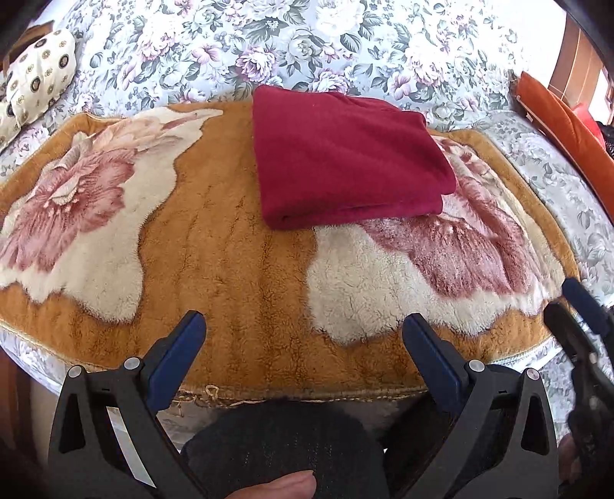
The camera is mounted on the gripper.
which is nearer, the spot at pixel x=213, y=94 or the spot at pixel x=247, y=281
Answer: the spot at pixel x=247, y=281
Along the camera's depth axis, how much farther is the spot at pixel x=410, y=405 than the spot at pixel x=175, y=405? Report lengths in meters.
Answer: 0.026 metres
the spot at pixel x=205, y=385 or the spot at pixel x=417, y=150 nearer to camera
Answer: the spot at pixel x=205, y=385
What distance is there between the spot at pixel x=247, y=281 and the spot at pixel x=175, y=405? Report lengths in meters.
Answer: 0.110 metres
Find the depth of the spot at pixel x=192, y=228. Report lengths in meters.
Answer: 0.183 metres
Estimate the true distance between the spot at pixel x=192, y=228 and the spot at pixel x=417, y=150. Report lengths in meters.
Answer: 0.211 metres
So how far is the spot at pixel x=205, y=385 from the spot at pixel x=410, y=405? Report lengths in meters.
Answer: 0.157 metres
